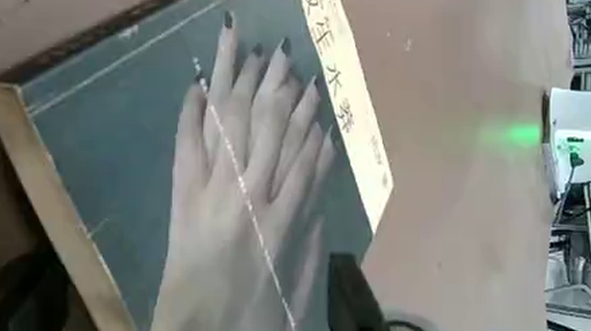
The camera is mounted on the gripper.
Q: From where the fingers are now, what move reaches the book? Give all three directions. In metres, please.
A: Left: 0.00 meters, up: 0.03 meters, forward: 0.01 meters.
